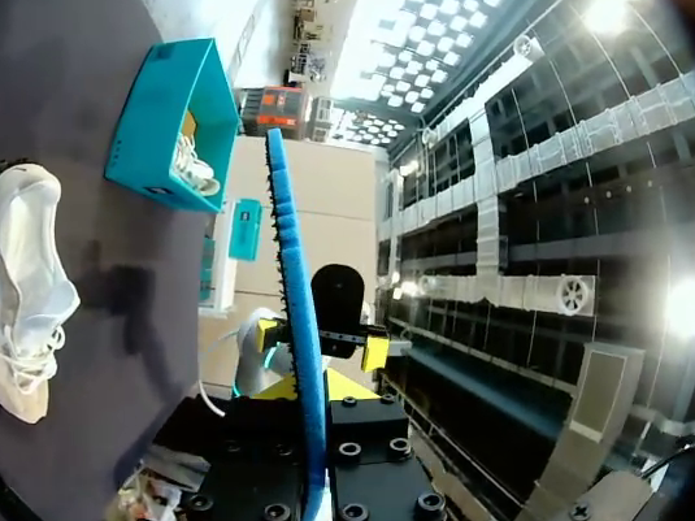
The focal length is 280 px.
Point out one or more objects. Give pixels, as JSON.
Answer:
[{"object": "shoe", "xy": [17, 285]}, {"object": "insole", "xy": [298, 299]}]

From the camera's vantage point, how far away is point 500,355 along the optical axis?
17.103 ft

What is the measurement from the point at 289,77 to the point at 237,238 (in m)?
7.192

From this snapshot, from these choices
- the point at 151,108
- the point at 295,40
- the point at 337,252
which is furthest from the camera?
the point at 295,40

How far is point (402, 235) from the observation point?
841.3 cm

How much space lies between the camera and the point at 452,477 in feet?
15.236

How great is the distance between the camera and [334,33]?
5.499m

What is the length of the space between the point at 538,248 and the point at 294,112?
205.10 inches

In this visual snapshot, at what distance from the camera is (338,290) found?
330 millimetres

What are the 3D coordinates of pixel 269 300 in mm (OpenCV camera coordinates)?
(-647, 337, 2211)

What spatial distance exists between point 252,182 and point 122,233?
7.128ft

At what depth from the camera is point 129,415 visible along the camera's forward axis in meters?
0.391

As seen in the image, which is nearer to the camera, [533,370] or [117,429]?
[117,429]

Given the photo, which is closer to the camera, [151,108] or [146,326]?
[151,108]

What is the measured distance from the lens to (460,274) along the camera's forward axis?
6.561 metres

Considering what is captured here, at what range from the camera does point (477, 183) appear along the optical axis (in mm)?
5854

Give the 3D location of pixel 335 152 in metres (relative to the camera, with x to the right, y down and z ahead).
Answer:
(-0.104, -1.110, 2.680)

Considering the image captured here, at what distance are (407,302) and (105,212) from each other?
8.184m
